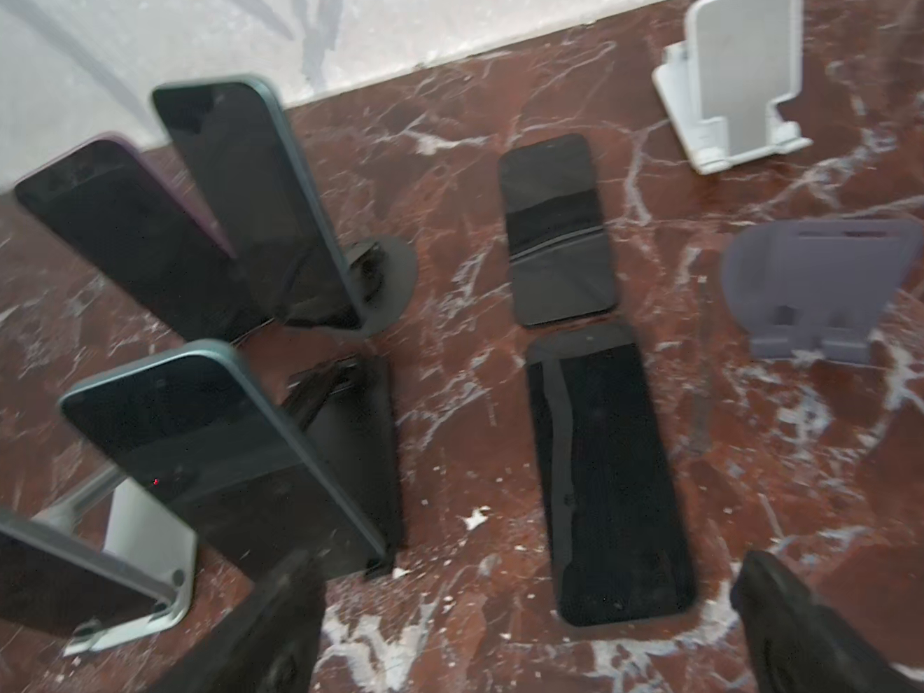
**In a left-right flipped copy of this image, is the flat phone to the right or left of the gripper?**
Left

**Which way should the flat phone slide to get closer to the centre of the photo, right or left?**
Left

